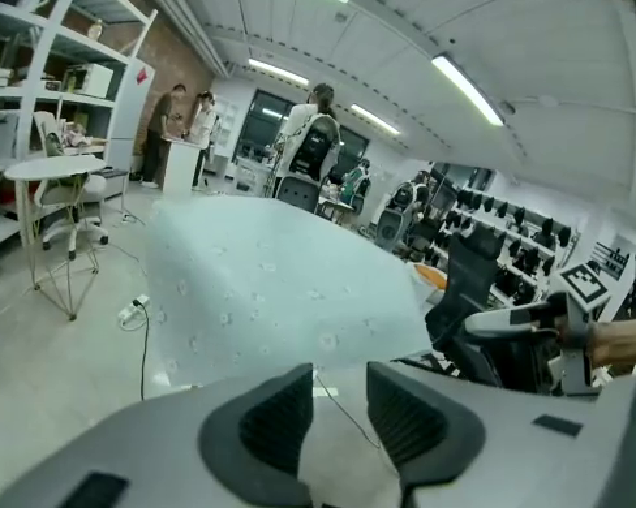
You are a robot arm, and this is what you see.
Prompt: Give me the range from the camera to the point at (x=455, y=138). Answer in a sentence.
Response: The point at (x=455, y=138) sits about 3.25 metres away.

Prompt: Tell me how far into the scene the point at (x=465, y=198) sits, measured from the camera. Answer in a sentence.
Response: I'd estimate 2.82 metres.

Prompt: What depth does the camera see the point at (x=511, y=241) at? Tell me briefly.
Response: 2.03 metres.

Prompt: Camera-wise, the point at (x=455, y=271) or the point at (x=398, y=127), which is closer? Tell me briefly.
Response: Going with the point at (x=455, y=271).

Prompt: Not the pixel distance, the real one: how far is the point at (x=346, y=437) from the point at (x=455, y=138)? Tell me briefly.
Response: ~4.98 metres

Prompt: What is the distance between the camera and the point at (x=357, y=387)? Tell me briefly.
Response: Somewhere near 0.89 metres.

Prompt: At what distance from the camera does the point at (x=346, y=437) appear? Answer in a sentence.
Response: That's 0.62 metres.

